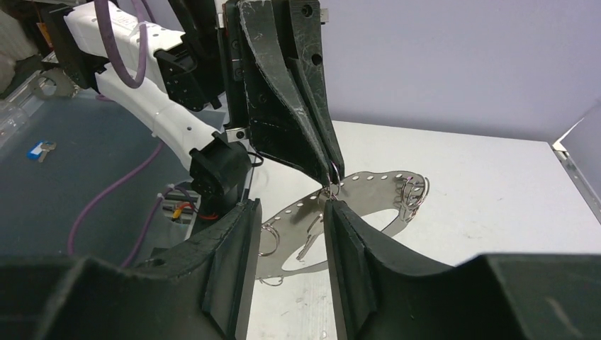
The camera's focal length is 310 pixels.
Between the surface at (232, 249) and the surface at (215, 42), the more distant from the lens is the surface at (215, 42).
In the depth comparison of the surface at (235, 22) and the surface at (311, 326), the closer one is the surface at (235, 22).
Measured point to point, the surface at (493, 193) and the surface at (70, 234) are 0.801 meters apart.
